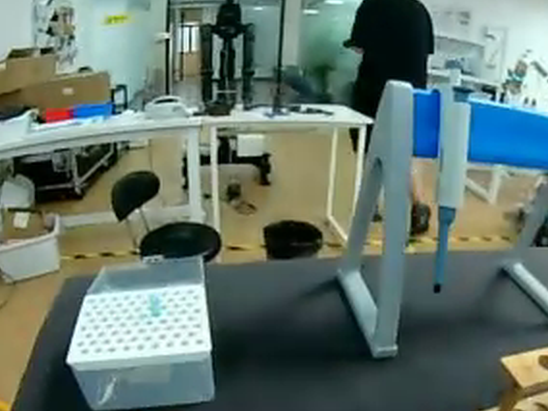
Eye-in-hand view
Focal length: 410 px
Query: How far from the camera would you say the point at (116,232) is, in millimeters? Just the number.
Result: 2410
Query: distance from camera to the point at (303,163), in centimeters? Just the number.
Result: 382.0
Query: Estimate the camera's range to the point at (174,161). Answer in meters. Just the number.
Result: 3.857
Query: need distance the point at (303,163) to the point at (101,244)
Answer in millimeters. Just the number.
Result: 2104
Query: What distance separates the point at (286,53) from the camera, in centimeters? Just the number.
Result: 571.3
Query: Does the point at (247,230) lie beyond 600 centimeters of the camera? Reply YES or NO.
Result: NO.
